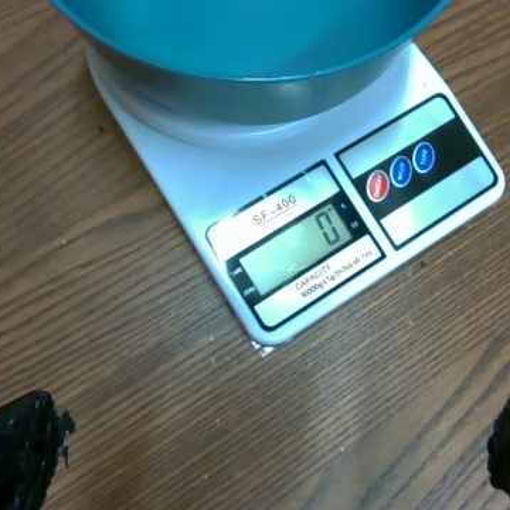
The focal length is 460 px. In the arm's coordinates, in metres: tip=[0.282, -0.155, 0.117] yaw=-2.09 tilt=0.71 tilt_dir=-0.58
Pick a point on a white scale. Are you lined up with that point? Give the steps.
White scale: at (310, 199)
Where the gripper would land, going straight down: (268, 394)
Gap right in the image: about 0.018 m
Gap up in the image: about 0.090 m
Image right, in the arm's axes = (cos(yaw), sin(yaw)) = (cos(-2.09), sin(-2.09)) = (-0.496, -0.868)
Image up, in the arm's axes = (-sin(yaw), cos(yaw)) = (0.868, -0.496)
Move = gap right * image right + gap up * image up = 0.018 * (-0.496, -0.868) + 0.090 * (0.868, -0.496) = (0.069, -0.060) m
New position = tip + move = (0.282, -0.155) + (0.069, -0.060) = (0.351, -0.215) m
Distance to move = sqrt(0.069^2 + (-0.060)^2) = 0.091 m
Lined up (within 0.02 m)? 0.091 >= 0.02, so no
